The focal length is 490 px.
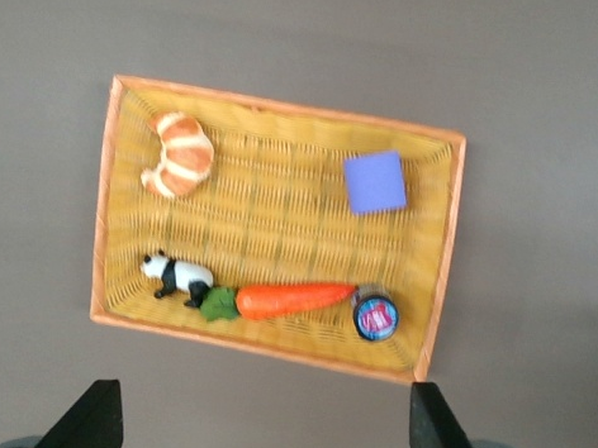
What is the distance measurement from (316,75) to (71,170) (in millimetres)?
331

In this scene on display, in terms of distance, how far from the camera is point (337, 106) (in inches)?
23.39

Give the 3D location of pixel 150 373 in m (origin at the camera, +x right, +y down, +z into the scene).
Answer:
(-0.196, 0.197, 0.641)

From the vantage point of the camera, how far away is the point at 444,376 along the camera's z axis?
24.29 inches

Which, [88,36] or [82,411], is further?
[88,36]

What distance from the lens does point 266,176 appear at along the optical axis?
0.604m

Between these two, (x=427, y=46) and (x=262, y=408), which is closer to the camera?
(x=427, y=46)

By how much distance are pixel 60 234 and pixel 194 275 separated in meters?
0.194

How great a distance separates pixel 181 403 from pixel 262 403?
10.8cm

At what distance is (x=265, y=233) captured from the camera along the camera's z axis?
61.0 centimetres

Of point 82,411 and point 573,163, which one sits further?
point 573,163

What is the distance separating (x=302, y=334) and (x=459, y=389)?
21.4 centimetres

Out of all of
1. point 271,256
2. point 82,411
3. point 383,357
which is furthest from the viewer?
point 271,256

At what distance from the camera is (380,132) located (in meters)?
0.536

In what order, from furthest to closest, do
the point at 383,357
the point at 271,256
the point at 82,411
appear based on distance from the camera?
the point at 271,256 → the point at 383,357 → the point at 82,411

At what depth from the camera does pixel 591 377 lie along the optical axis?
60.6 cm

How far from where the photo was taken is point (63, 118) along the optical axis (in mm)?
617

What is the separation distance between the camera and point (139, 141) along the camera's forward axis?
0.588 meters

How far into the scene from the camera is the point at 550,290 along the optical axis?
599 millimetres

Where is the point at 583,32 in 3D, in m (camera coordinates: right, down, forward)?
(0.331, -0.224, 0.569)

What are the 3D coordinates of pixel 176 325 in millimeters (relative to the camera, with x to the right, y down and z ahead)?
(-143, 119, 572)

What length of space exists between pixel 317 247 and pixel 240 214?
0.341 feet

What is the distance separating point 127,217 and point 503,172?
0.457 metres
